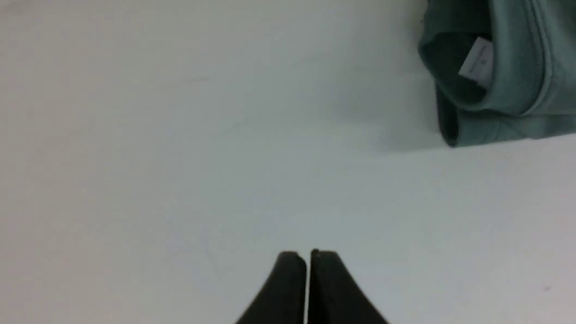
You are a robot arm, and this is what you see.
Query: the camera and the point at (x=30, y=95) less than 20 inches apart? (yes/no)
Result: Yes.
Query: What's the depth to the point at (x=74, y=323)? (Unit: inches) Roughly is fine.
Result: 11 inches.
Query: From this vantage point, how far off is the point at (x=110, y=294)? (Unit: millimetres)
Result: 282 millimetres.
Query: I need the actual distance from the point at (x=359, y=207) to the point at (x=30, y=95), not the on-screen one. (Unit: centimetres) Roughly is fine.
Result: 19 centimetres.
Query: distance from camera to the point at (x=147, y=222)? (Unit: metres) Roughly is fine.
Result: 0.28 metres.
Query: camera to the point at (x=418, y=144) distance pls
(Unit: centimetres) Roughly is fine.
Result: 28 centimetres.
